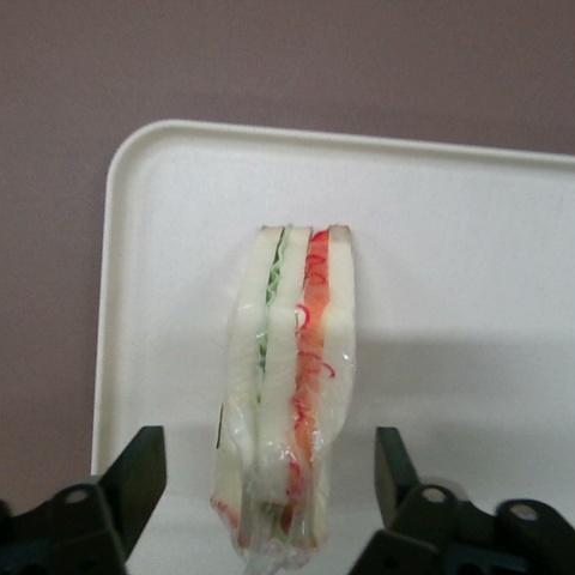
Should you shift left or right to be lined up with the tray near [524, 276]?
Relative to the end effector, the tray near [524, 276] falls on the right.
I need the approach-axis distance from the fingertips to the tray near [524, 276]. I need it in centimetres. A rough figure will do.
In the gripper's forward direction, the gap from the tips to the tray near [524, 276] measures 9 centimetres.
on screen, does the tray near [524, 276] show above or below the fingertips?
The tray near [524, 276] appears above the fingertips in the picture.
